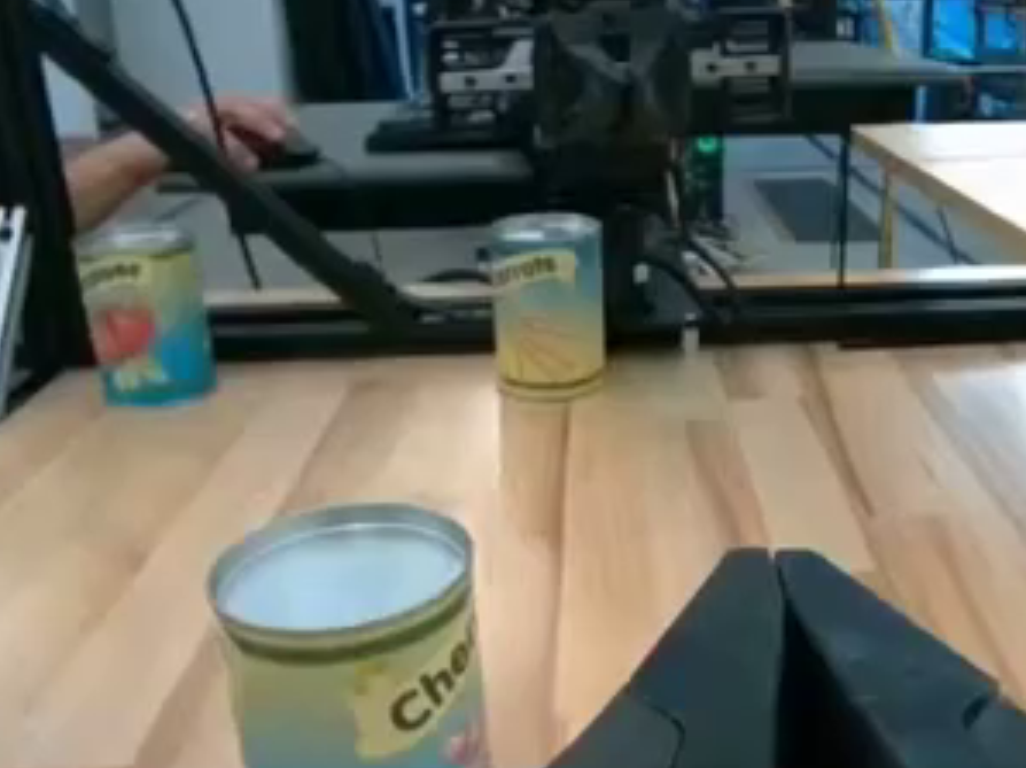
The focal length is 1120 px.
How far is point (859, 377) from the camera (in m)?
0.70
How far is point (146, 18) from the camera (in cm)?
479.5
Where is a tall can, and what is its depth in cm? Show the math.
Position in the image: (552, 322)
Endpoints: (549, 215), (549, 397)
Apparent size = 397 - 215 = 182 px
Real size ≈ 10.8 cm
Distance = focal length * real size / apparent size = 1120 * 10.8 / 182 = 66.5 cm
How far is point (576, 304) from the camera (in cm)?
65.3
